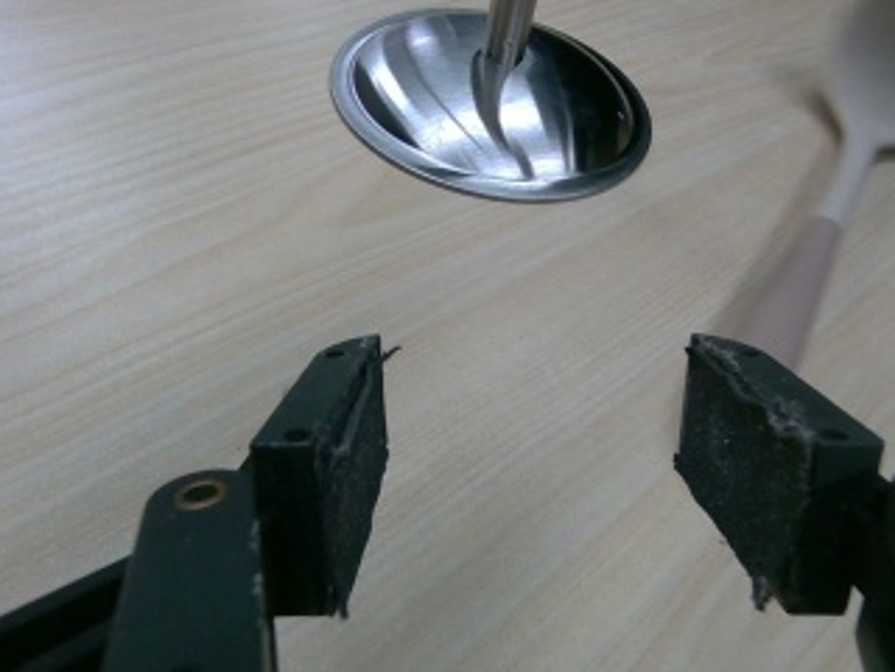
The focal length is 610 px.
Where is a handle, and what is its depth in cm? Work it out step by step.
Location: (776, 326)
Endpoints: (773, 273), (819, 298)
Size in pixels = √((819 − 773)² + (298 − 273)²) = 52 px
Physical size ≈ 2.1 cm
Distance from the camera = focal length × physical size / size in pixels = 610 × 2.1 / 52 = 24.6 cm
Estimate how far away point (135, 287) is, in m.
0.19
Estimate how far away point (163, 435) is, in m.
0.16
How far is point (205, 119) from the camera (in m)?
0.24
